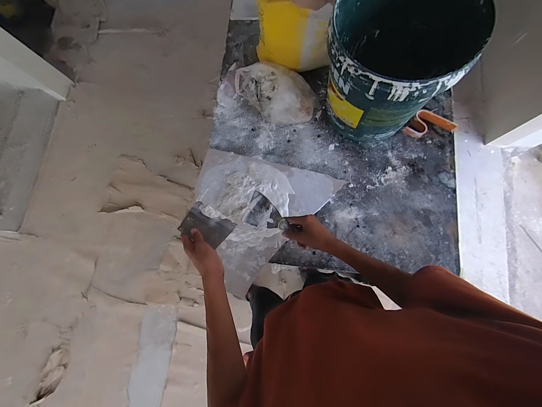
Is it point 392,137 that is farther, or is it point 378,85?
point 392,137

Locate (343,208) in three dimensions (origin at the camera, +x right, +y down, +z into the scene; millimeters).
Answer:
(226, 16, 742)

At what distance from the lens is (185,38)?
1.920 meters

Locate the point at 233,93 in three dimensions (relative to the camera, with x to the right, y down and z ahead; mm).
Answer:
(-136, -394, 853)

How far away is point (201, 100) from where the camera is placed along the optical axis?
6.085 feet

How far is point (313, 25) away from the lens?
25.26 inches

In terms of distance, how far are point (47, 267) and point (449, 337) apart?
2224 mm

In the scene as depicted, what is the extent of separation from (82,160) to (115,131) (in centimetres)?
31.2

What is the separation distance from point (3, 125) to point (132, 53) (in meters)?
1.074

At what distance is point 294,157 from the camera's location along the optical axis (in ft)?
2.587

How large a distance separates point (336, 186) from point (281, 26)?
49.7 cm

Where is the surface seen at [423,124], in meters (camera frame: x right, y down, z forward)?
(0.466, -0.241, 0.727)

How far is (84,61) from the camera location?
2003 millimetres

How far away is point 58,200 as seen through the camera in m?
1.703

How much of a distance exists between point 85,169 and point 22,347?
1.220 m

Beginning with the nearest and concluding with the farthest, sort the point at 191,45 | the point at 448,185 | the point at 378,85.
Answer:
the point at 378,85, the point at 448,185, the point at 191,45

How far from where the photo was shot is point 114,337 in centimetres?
152.3

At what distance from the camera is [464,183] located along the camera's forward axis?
61.19 inches

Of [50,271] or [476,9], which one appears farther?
[50,271]

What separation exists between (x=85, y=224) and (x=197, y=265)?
5.063ft

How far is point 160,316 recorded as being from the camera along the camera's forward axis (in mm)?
1554

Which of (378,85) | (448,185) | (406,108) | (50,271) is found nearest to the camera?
(378,85)

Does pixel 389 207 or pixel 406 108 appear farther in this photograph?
pixel 389 207
